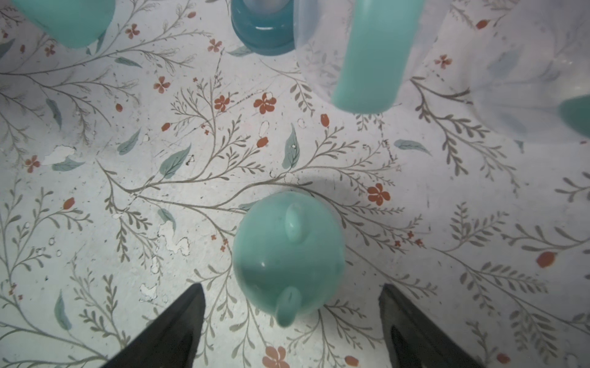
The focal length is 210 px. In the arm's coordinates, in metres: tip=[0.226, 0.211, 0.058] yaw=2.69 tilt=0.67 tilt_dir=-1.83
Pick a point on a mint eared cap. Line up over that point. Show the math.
Mint eared cap: at (288, 252)
Where the gripper would land: (293, 297)
Offset right in the image ≈ -0.002 m
Offset up in the image ≈ 0.019 m
Image right, in the arm's axes = (cos(yaw), sin(yaw)) = (cos(2.69), sin(2.69)) = (-0.900, 0.436)
Image up, in the arm's axes = (-sin(yaw), cos(yaw)) = (-0.436, -0.900)
Move = offset right × image right + offset up × image up = -0.002 × (-0.900, 0.436) + 0.019 × (-0.436, -0.900) = (-0.006, -0.018) m
Target = tip + move = (0.226, 0.211) + (-0.006, -0.018) = (0.220, 0.193) m
Length of the move = √((-0.006)² + (-0.018)²) = 0.019 m
Lined up before moving (within 0.02 m)? 0.019 < 0.02, so yes
